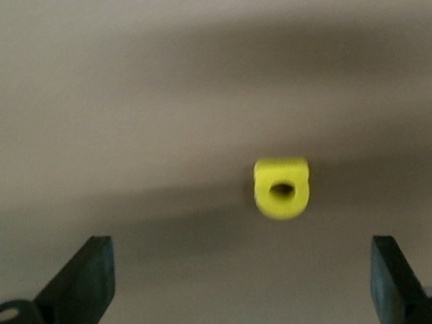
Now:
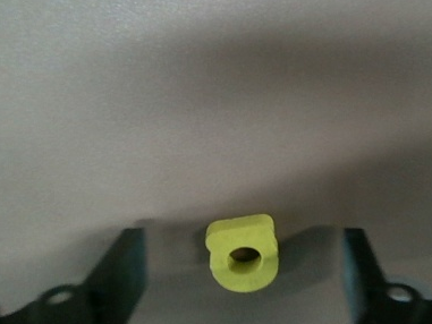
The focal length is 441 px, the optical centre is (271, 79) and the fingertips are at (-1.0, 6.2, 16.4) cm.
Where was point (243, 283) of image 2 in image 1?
[280, 212]
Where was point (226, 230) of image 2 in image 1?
[271, 168]
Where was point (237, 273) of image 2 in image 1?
[275, 202]
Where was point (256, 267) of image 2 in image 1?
[291, 199]
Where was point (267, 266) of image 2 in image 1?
[299, 198]
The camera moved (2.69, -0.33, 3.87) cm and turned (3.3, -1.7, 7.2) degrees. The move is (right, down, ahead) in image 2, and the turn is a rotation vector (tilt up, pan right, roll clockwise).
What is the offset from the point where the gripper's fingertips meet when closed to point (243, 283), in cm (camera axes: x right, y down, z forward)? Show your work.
Same point in image 1: (280, 212)
Lens distortion: small
Without the rotation = (280, 212) rotated by (-3.3, 1.7, -7.2) degrees = (312, 237)
Disparity in x = 312 - 243 = 69 px
Pixels from centre = 312 - 271 = 41 px
Depth = (focal length · move right - pixels from centre · move ahead) / disparity = (441 · 2.69 - 41 · 3.87) / 69 = (1186.29 - 158.67) / 69 = 1027.62 / 69 = 14.9 cm
Right of the camera = (x - centre x) · depth / focal length = (243 - 271) · 14.9 / 441 = -0.9 cm
Down from the camera = (y - centre y) · depth / focal length = (283 - 79) · 14.9 / 441 = 6.9 cm
Offset = (right, down, depth) - fingertips = (-0.9, 6.9, 14.9) - (-1.0, 6.2, 16.4) = (0.1, 0.7, -1.5) cm
Would the fingertips close on that exact spot? yes
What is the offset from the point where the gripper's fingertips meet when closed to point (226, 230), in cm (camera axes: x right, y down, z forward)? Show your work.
Same point in image 1: (271, 168)
Lens distortion: small
Without the rotation = (271, 168) rotated by (-3.3, 1.7, -7.2) degrees = (297, 193)
Disparity in x = 297 - 226 = 71 px
Pixels from centre = 297 - 271 = 26 px
Depth = (focal length · move right - pixels from centre · move ahead) / disparity = (441 · 2.69 - 26 · 3.87) / 71 = (1186.29 - 100.62) / 71 = 1085.67 / 71 = 15.3 cm
Right of the camera = (x - centre x) · depth / focal length = (226 - 271) · 15.3 / 441 = -1.6 cm
Down from the camera = (y - centre y) · depth / focal length = (230 - 79) · 15.3 / 441 = 5.2 cm
Offset = (right, down, depth) - fingertips = (-1.6, 5.2, 15.3) - (-1.0, 6.2, 16.4) = (-0.6, -1.0, -1.1) cm
Would the fingertips close on that exact spot? maybe
